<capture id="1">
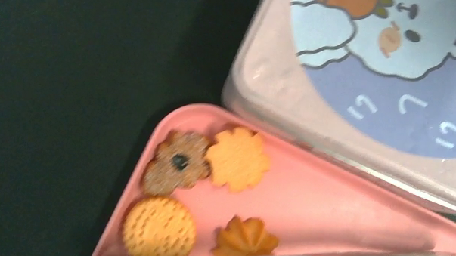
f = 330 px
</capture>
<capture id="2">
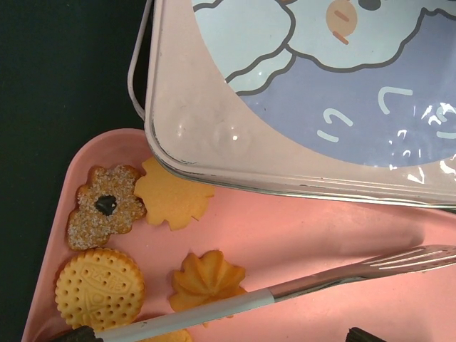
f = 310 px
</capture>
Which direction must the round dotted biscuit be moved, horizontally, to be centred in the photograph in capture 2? Right
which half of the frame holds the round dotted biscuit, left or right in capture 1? Left
